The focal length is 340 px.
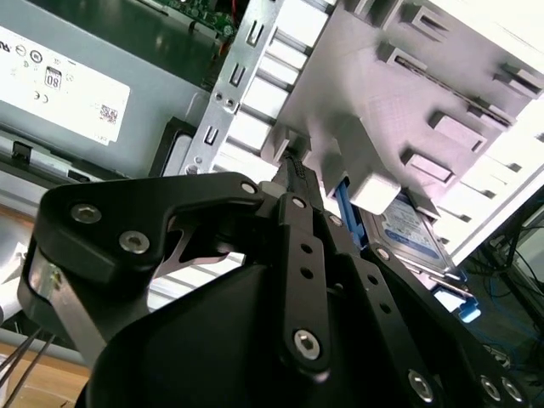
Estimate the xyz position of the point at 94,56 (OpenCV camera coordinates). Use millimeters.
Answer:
(-98, -81, 185)

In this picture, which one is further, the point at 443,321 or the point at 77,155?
the point at 77,155

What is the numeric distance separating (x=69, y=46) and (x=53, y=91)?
1.17 inches

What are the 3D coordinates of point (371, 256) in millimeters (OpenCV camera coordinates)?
(35, 19, 116)

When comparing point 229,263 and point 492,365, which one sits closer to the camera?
point 492,365

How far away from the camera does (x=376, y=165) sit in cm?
24.3

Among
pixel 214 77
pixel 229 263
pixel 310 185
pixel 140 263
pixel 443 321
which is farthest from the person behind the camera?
pixel 229 263

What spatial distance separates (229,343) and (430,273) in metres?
0.245

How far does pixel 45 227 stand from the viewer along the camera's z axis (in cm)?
7.1

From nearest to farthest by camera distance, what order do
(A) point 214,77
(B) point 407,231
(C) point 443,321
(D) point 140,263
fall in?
(D) point 140,263, (C) point 443,321, (A) point 214,77, (B) point 407,231

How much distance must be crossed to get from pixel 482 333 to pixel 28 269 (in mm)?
2083

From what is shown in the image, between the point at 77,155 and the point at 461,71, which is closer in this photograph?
the point at 77,155

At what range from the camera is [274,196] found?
130 millimetres

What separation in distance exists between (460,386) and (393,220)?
247 mm

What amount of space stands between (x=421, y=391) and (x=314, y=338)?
22 mm

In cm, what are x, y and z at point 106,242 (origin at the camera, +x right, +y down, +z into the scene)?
(-3.5, 0.9, 7.1)

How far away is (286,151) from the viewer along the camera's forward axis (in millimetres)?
360

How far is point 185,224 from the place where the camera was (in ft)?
0.318

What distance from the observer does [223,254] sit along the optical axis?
0.110 meters

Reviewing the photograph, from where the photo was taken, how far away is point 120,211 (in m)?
0.080

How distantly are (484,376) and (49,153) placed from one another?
0.240m

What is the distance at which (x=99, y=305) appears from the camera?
70 millimetres

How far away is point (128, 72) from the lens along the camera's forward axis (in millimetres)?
188
